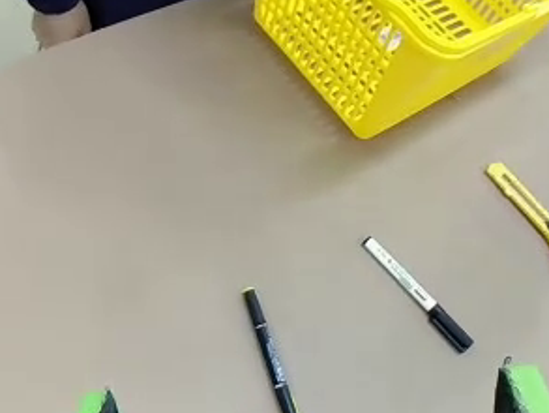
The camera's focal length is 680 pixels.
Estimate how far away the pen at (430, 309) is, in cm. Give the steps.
Actual span ≈ 13.7 cm
Edge pixels: (366, 239), (466, 348)
Span in the image = √((466 − 366)² + (348 − 239)²) = 148 px
Distance = focal length × actual span ÷ span in the image = 680 × 13.7 ÷ 148 = 62.9 cm
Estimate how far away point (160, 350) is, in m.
0.522
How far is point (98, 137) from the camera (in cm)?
60.3
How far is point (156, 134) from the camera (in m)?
0.621
